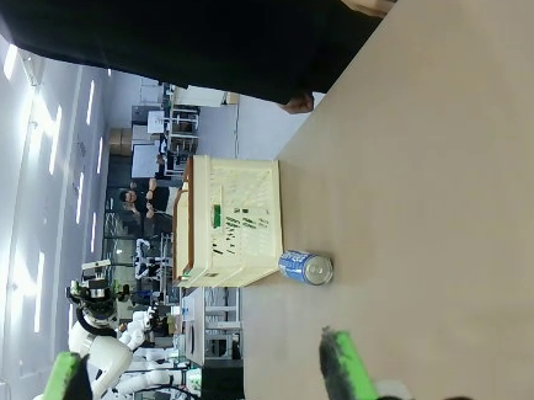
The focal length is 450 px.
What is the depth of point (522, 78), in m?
0.28
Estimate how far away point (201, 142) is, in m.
4.85
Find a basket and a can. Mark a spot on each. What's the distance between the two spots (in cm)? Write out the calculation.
Basket: pixel (228, 206), depth ≈ 85.4 cm
Can: pixel (306, 267), depth ≈ 65.6 cm
Difference in the image plane ≈ 14.9 cm
Depth difference = 85.4 − 65.6 = 19.8 cm
Straight-line distance = √(difference in the image plane² + depth difference²) = √(14.9² + 19.8²) = 24.8 cm
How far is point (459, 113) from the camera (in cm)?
36.6
